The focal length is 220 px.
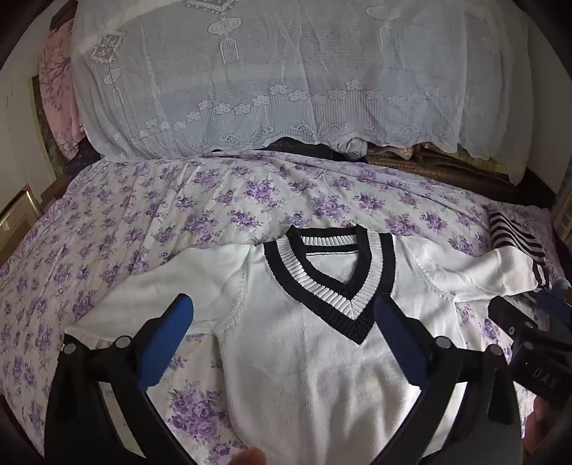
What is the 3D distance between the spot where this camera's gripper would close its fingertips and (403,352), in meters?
0.08

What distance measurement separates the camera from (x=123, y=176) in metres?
0.61

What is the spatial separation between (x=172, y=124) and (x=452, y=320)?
881 millimetres

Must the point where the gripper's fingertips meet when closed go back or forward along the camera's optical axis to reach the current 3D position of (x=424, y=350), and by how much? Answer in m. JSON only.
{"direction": "back", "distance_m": 0.076}

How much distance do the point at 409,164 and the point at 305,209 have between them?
418 mm

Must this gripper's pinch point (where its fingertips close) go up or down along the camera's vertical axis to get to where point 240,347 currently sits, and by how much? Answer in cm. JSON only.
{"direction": "down", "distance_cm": 10.4}

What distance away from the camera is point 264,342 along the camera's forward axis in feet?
0.81

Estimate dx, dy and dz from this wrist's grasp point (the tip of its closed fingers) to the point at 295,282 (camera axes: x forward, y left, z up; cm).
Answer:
(18.8, -1.8, -3.6)

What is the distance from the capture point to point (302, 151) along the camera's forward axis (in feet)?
2.08

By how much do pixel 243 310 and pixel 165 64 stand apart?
0.72 m

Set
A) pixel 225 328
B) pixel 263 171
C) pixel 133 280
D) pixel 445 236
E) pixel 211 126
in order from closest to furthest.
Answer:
pixel 225 328 < pixel 133 280 < pixel 445 236 < pixel 263 171 < pixel 211 126

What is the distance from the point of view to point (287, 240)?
0.39 meters

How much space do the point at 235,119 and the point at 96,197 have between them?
0.53 meters

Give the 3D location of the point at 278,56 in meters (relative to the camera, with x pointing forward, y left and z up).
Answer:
(0.463, 0.012, 0.495)

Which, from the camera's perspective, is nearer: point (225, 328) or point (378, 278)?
point (225, 328)

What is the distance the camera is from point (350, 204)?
447mm

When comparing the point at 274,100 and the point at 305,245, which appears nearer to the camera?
the point at 305,245

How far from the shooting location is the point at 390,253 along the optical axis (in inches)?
13.79

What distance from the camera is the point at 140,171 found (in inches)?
23.61

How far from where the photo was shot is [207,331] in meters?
0.25

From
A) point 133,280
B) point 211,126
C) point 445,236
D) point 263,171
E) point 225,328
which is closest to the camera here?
point 225,328

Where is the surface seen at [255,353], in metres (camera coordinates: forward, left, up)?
(0.237, 0.033, -0.143)

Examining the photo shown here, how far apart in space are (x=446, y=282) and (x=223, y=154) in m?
0.67

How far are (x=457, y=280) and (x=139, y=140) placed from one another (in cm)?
100.5

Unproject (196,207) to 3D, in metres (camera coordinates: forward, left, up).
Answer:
(0.445, 0.186, 0.058)

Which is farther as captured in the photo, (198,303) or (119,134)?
(119,134)

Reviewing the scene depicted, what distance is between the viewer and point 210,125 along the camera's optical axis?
2.004ft
